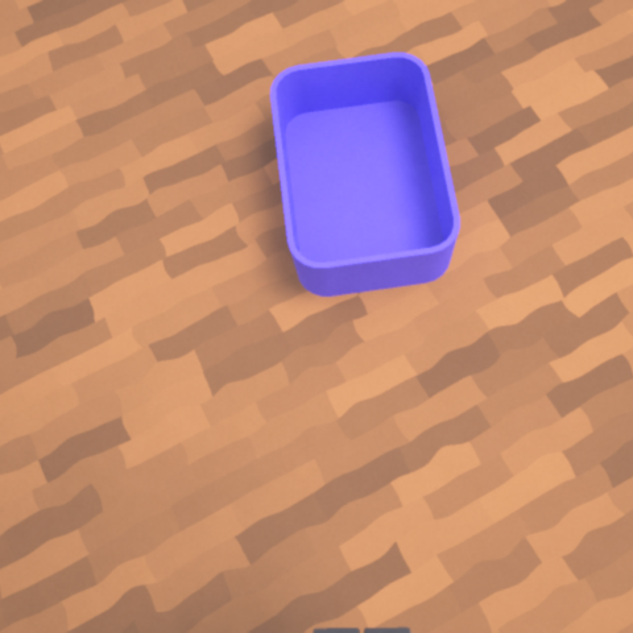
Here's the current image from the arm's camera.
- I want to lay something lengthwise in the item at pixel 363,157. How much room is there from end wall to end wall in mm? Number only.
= 67
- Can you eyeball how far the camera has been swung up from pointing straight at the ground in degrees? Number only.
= 19
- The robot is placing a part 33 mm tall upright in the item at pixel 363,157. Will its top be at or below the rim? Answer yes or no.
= no
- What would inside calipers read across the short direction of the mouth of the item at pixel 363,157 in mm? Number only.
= 47
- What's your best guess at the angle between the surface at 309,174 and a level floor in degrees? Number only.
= 0
